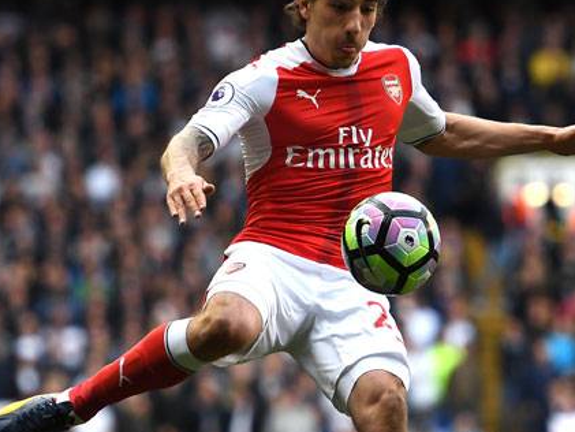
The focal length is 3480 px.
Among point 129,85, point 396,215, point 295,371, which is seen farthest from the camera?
point 129,85

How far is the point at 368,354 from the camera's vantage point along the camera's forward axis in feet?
46.9

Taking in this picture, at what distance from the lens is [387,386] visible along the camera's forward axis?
46.1 ft

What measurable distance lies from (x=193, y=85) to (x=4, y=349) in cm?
939

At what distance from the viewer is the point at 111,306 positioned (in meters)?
36.0

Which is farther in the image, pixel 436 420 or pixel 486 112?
pixel 486 112

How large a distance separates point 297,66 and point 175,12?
32.1m

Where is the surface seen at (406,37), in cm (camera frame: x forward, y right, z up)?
(4609, 157, 236)

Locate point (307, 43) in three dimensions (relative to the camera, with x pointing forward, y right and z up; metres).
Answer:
(15.00, 0.09, 0.74)

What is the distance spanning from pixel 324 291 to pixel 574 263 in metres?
24.1

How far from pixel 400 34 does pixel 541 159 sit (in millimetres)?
2707

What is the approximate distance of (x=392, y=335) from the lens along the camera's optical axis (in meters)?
14.6

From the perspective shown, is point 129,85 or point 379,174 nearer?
point 379,174

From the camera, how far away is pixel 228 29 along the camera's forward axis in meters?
46.5

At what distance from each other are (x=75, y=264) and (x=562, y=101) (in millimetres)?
9283

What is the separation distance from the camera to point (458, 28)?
4865 cm

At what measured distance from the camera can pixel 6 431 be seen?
48.9 feet

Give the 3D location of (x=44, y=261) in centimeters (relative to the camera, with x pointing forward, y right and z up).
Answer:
(3695, -258, -49)

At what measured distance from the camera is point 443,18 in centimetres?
4991

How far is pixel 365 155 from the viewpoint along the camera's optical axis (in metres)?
15.0

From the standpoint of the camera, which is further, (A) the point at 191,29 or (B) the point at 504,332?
(A) the point at 191,29

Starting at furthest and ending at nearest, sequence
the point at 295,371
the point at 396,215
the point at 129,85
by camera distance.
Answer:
the point at 129,85
the point at 295,371
the point at 396,215

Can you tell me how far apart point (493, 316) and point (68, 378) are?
6.80 metres
